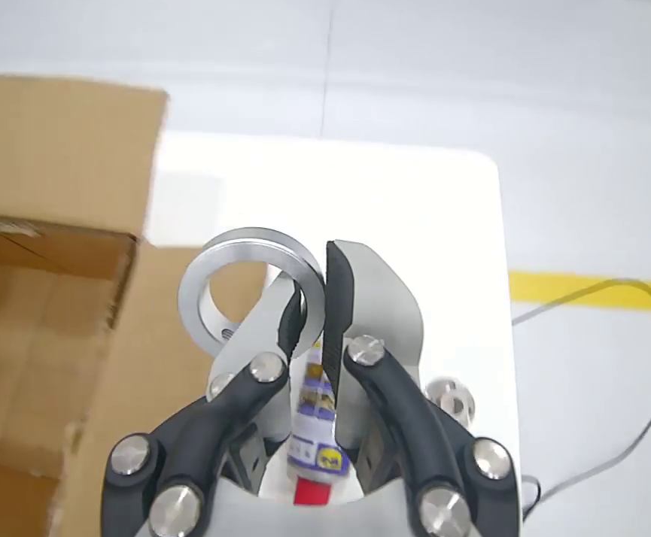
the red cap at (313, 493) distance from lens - 34.3 centimeters
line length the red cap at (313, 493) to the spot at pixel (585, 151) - 136.8 centimeters
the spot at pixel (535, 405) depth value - 91.3 centimeters
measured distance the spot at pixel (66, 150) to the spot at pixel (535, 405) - 105.5 centimeters
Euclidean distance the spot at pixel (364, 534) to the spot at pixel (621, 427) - 116.1 centimeters
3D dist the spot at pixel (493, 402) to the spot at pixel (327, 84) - 122.2 centimeters
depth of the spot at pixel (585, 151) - 119.3 centimeters
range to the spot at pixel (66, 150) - 29.1 centimeters
